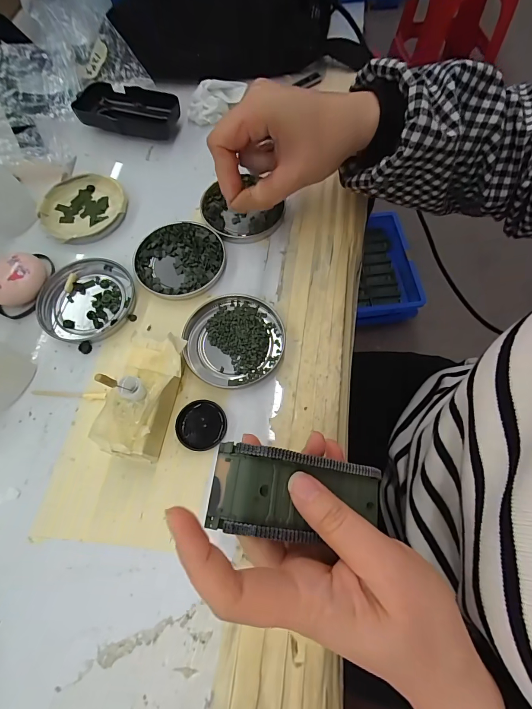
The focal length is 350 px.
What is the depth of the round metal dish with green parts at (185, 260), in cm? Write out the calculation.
Opposite edges: (133, 260), (225, 260)
True size ≈ 8.2 cm
Size in pixels = 225 − 133 = 92 px
Depth = focal length × true size ÷ size in pixels = 350 × 8.2 ÷ 92 = 31.2 cm
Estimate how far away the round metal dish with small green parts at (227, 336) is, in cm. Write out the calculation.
Opposite edges: (181, 338), (285, 338)
True size ≈ 8.3 cm
Size in pixels = 285 − 181 = 104 px
Depth = focal length × true size ÷ size in pixels = 350 × 8.3 ÷ 104 = 27.9 cm
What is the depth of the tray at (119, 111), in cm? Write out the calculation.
Opposite edges: (74, 100), (178, 121)
True size ≈ 11.5 cm
Size in pixels = √((178 − 74)² + (121 − 100)²) = 106 px
Depth = focal length × true size ÷ size in pixels = 350 × 11.5 ÷ 106 = 38.0 cm
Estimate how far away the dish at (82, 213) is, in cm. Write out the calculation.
Opposite edges: (39, 207), (127, 207)
True size ≈ 8.4 cm
Size in pixels = 127 − 39 = 88 px
Depth = focal length × true size ÷ size in pixels = 350 × 8.4 ÷ 88 = 33.4 cm
